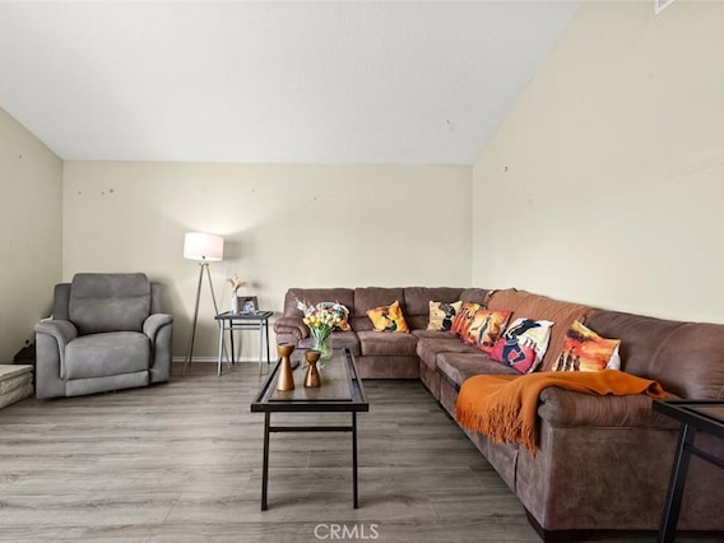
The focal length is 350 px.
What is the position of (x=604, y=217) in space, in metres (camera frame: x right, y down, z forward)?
(1.60, -0.36, 2.43)

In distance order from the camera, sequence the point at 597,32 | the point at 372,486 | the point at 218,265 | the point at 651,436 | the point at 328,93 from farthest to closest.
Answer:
the point at 218,265 > the point at 328,93 > the point at 597,32 > the point at 372,486 > the point at 651,436

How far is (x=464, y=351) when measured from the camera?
2.95 metres

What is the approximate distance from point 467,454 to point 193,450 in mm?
1680

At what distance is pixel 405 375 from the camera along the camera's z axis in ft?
11.4

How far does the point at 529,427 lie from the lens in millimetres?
1515

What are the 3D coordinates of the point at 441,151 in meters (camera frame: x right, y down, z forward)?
(0.93, -1.43, 4.25)

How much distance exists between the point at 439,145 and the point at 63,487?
168 inches

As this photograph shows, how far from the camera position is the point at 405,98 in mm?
3403

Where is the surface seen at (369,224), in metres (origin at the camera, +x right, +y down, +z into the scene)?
(0.08, -0.59, 4.44)

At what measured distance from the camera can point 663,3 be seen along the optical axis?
198 cm

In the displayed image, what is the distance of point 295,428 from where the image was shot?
1.65 meters

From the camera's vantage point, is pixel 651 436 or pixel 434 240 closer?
pixel 651 436

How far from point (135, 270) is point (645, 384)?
473 cm

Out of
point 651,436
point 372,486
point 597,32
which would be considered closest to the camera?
point 651,436

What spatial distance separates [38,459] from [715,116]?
4.01m

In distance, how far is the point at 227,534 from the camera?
146cm

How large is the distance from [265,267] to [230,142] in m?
1.49

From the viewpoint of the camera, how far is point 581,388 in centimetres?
149

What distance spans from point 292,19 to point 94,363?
323 cm

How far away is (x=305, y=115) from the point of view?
355 centimetres

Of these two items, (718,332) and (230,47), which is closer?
(718,332)

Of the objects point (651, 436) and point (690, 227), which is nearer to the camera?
point (651, 436)
